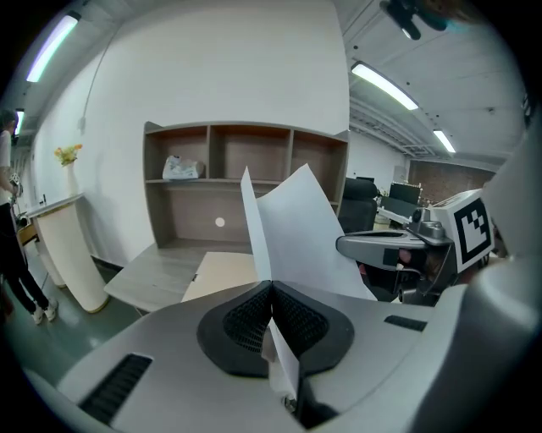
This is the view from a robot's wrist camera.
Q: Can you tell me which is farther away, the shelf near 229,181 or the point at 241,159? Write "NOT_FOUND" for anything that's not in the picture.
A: point at 241,159
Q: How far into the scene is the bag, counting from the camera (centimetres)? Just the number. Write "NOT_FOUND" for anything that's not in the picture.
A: 42
